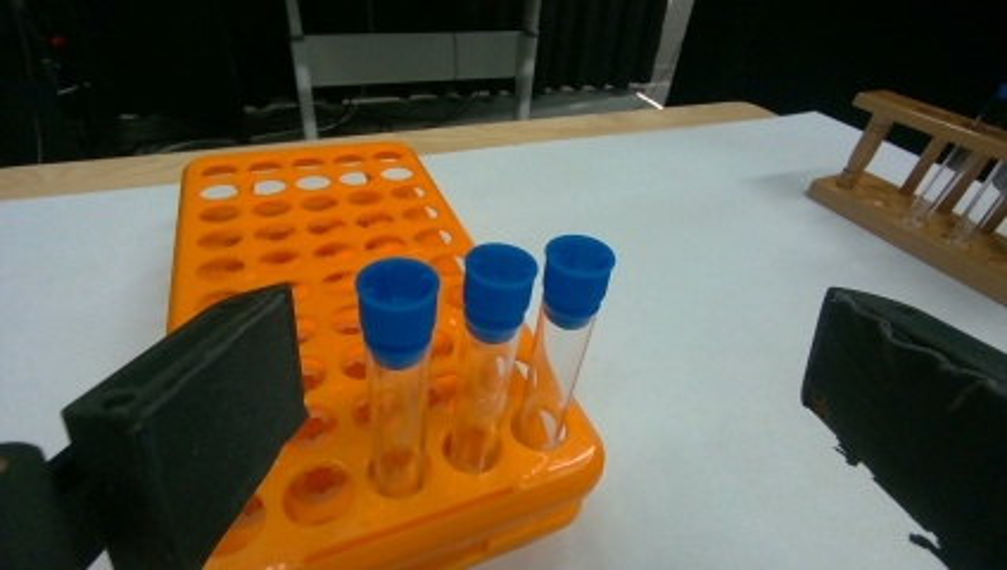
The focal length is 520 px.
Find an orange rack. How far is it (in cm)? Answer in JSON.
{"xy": [298, 212], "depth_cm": 24.9}
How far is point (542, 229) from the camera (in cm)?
34.8
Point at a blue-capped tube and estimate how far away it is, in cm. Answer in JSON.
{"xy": [578, 255], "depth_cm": 12.4}
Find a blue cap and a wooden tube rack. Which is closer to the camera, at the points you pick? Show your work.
Blue cap: at (397, 281), depth ~ 10.4 cm
Wooden tube rack: at (858, 195), depth ~ 40.2 cm
Compare the depths: 10.4 < 40.2
Closer to the camera: blue cap
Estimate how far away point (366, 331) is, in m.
0.10
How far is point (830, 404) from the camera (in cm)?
7.6
